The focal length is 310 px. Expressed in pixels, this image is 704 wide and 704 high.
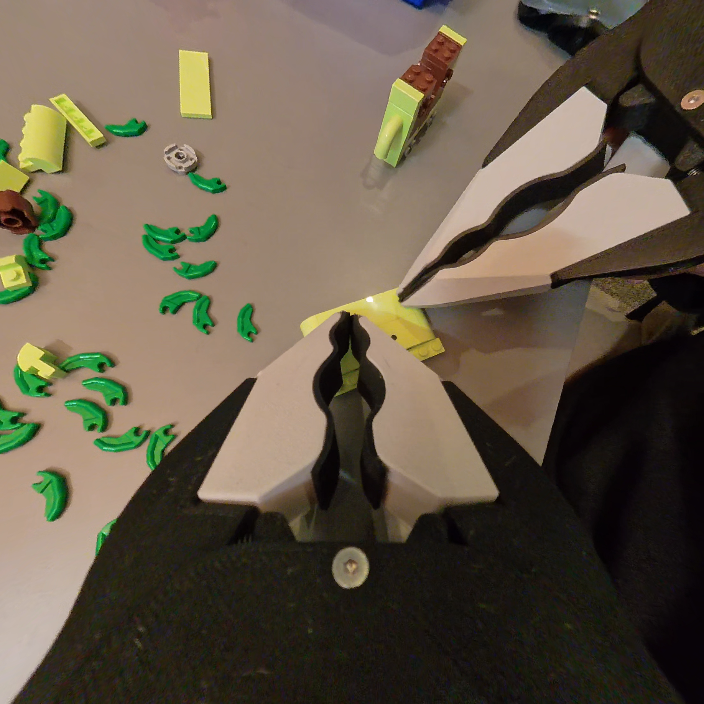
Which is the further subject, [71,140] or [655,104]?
[71,140]

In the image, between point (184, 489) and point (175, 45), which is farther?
point (175, 45)

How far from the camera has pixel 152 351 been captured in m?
0.142

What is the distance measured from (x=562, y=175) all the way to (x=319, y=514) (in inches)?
6.59

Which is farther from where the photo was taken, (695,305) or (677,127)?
(695,305)

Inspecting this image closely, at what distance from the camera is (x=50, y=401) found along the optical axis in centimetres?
13.0

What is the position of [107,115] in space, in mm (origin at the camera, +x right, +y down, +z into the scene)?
(-132, -128, 172)

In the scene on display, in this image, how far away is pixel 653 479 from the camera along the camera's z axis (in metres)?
0.140

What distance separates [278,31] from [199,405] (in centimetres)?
25.1

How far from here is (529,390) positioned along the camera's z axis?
17.0 centimetres

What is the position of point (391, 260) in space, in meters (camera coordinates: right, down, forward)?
(0.023, -0.053, 0.178)

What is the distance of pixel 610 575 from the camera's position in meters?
0.126

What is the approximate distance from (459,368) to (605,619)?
0.412ft

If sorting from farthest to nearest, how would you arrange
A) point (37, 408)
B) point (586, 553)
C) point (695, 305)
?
point (695, 305), point (37, 408), point (586, 553)

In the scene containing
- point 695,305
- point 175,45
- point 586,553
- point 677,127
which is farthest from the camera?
point 175,45

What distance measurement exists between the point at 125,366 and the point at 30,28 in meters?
0.208

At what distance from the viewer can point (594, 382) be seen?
0.594 ft

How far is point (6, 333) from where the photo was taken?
0.134 m

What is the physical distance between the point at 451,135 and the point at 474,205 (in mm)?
120

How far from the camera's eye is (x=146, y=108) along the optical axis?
0.583 ft

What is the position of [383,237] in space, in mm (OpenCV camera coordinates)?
(19, -67, 181)

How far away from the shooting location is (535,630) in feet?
0.140

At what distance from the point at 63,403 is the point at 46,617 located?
77mm
